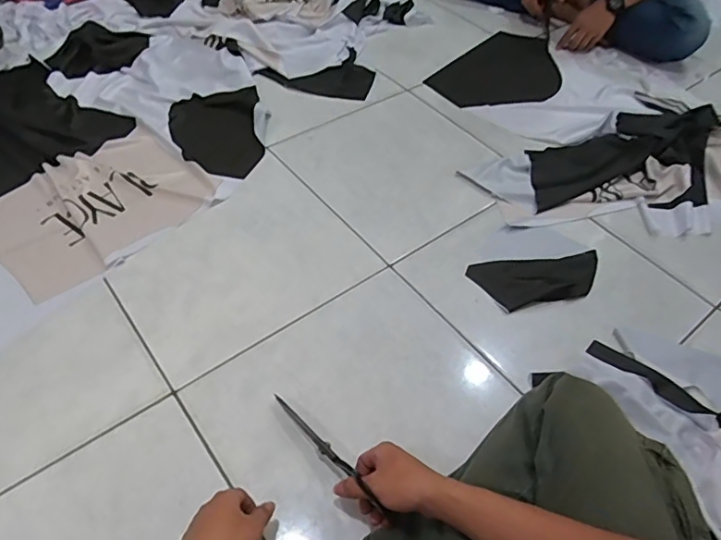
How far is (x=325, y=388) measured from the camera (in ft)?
2.430

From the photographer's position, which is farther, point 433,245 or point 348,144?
point 348,144

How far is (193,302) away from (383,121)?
0.583 meters

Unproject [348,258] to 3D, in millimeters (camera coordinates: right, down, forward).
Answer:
(-22, -20, 901)

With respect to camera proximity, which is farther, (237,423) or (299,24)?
(299,24)

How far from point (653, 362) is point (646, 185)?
0.425m

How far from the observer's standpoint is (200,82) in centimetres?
117.1

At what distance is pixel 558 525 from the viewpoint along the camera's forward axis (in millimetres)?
500

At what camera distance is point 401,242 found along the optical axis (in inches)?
36.36

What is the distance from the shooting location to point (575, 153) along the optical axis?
1108 mm

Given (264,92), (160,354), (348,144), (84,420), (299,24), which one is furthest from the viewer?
(299,24)

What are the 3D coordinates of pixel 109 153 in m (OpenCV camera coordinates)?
(-0.490, -0.227, 1.006)

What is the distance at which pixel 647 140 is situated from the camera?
3.524 ft

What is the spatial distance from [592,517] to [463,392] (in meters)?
0.243

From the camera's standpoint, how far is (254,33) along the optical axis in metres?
1.233

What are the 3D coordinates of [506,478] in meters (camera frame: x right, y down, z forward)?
(0.161, 0.230, 0.568)

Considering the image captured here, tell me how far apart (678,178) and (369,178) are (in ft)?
2.050

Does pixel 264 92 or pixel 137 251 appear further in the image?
pixel 264 92

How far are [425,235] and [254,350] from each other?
0.372 m

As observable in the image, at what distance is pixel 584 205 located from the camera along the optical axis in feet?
3.321

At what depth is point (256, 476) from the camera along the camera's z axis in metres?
0.653

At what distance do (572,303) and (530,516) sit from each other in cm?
44.0

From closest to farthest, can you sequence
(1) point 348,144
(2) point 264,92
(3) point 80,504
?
(3) point 80,504 < (1) point 348,144 < (2) point 264,92
